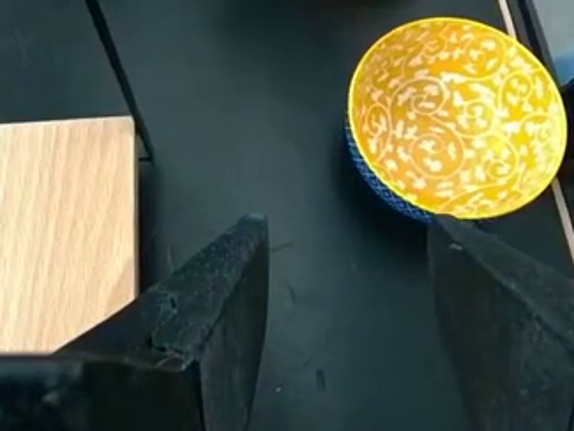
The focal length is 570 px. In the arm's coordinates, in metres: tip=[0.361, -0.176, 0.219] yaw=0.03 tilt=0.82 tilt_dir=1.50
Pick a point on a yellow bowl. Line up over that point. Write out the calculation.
Yellow bowl: pixel (456, 106)
Going straight down, the gripper lands at: (274, 357)
Gap right in the image ≈ 0.110 m
Gap up in the image ≈ 0.147 m
Image right, in the arm's axes = (cos(yaw), sin(yaw)) = (cos(0.03), sin(0.03)) = (1.000, 0.030)
Image up, in the arm's axes = (-sin(yaw), cos(yaw)) = (-0.030, 1.000)
Move = gap right · image right + gap up · image up = 0.110 · (1.000, 0.030) + 0.147 · (-0.030, 1.000) = (0.106, 0.150) m
New position = tip + move = (0.361, -0.176) + (0.106, 0.150) = (0.467, -0.026) m
Distance to move = √(0.106² + 0.150²) = 0.184 m
Lined up before the move (within 0.02 m)? 0.184 ≥ 0.02, so no
